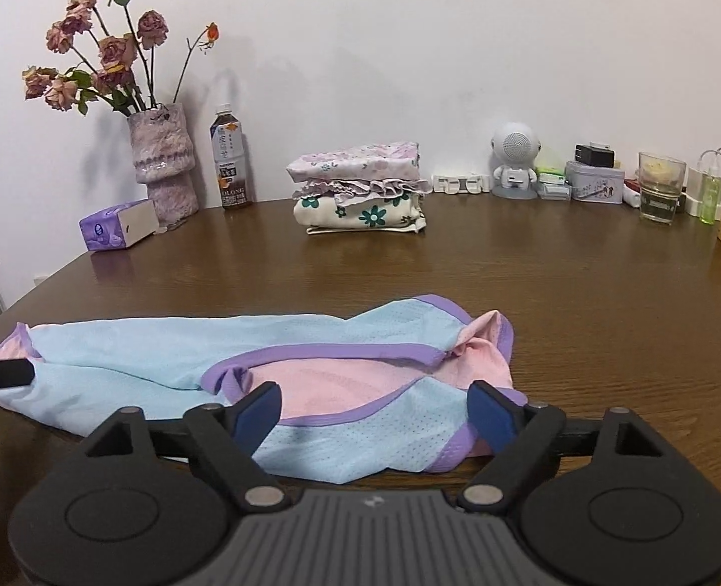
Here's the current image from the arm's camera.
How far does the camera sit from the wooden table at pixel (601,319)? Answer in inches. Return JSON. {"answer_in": 10.3}
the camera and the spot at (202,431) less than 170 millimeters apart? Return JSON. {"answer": true}
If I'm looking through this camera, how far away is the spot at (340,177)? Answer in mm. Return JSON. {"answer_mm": 456}
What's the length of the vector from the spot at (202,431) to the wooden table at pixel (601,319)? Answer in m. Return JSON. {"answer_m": 0.298}
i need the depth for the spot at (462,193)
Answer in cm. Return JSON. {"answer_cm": 63.8}
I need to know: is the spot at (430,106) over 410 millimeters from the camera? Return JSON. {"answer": true}
